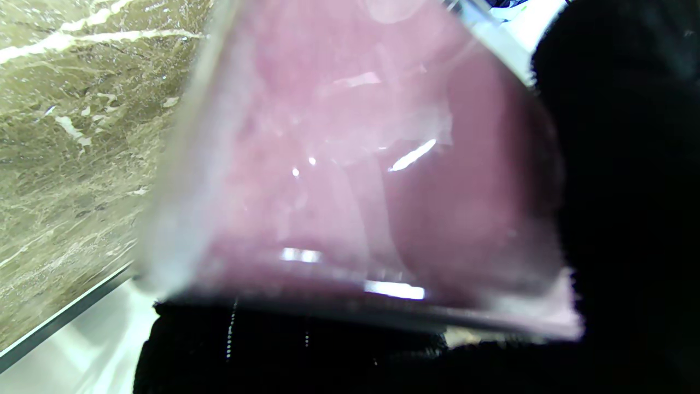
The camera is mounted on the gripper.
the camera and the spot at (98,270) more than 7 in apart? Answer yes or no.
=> Yes.
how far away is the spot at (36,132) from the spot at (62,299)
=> About 32.8 cm, straight-line.
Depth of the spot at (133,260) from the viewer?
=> 48.1 cm.
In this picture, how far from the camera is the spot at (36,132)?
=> Its depth is about 18.6 cm.
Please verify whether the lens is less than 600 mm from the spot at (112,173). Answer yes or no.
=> Yes.
